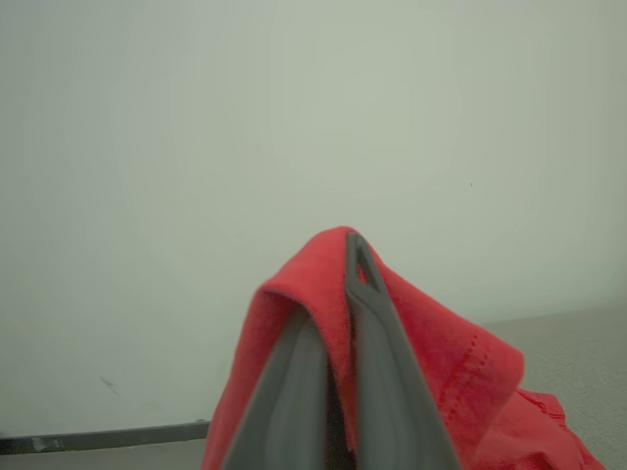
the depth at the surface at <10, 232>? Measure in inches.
27.2
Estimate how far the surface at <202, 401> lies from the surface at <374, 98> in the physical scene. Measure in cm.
81.1
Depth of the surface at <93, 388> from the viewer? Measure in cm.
76.6
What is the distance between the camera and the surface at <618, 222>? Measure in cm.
73.9
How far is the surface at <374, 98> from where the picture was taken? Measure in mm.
661
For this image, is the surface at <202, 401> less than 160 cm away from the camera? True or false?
True.
